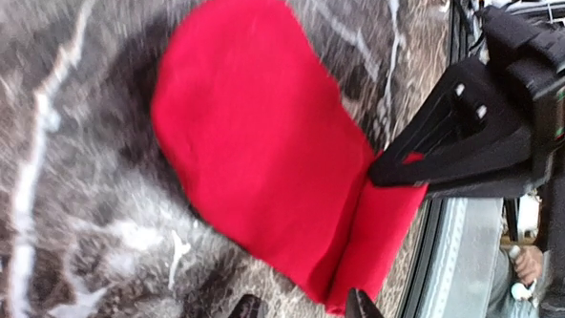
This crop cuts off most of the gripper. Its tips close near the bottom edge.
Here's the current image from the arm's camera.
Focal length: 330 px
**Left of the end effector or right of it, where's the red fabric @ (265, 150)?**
left

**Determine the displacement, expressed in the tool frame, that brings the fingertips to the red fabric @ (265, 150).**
left by 1.3 cm; up by 3.3 cm; forward by 3.8 cm

